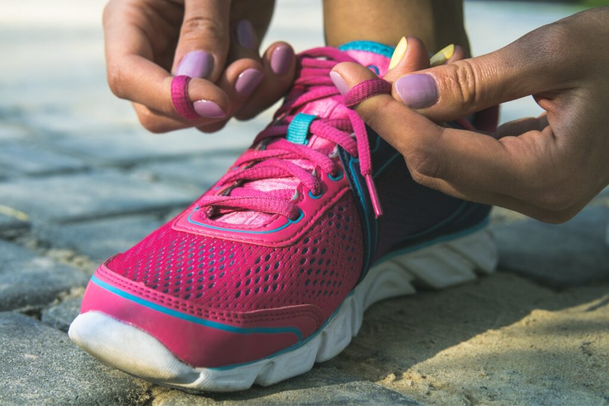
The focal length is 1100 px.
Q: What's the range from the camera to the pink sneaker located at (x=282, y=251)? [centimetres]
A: Close to 47.4 cm.
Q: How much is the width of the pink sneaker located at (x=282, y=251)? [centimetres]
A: About 9.3 cm across.
